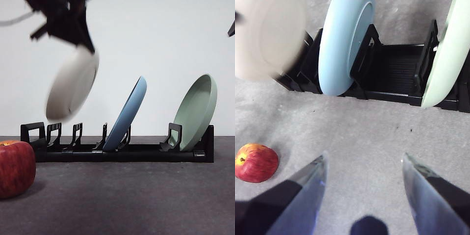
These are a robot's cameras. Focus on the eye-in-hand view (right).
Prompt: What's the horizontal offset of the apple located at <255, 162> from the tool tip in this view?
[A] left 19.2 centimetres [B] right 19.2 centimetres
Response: A

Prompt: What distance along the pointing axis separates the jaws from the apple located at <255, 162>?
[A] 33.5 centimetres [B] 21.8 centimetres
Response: B

